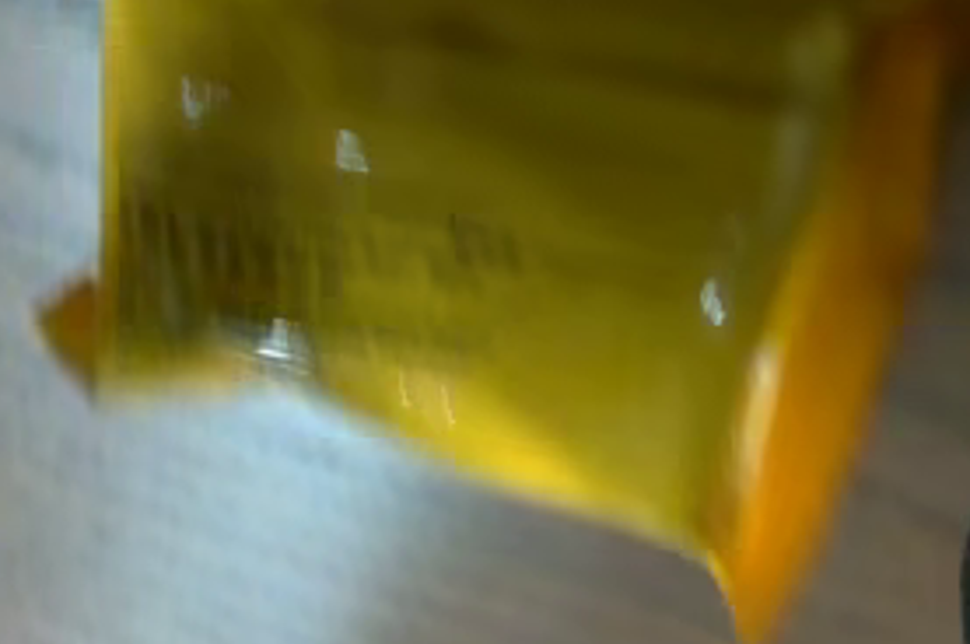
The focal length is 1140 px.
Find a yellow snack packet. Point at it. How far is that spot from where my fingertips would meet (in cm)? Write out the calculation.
Where the fingertips would meet: pixel (442, 583), depth: about 9.5 cm
Yellow snack packet: pixel (520, 99), depth: about 7.6 cm
Forward = object depth - fingertip depth = 7.6 - 9.5 = -1.9 cm
Right of the fingertips: about 0.5 cm
Down from the fingertips: about -3.9 cm
Distance = sqrt(forward^2 + right^2 + down^2) = sqrt((-1.9)^2 + 0.5^2 + (-3.9)^2) = 4.4 cm
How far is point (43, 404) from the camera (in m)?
0.135
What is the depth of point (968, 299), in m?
0.104
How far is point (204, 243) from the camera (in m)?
0.086
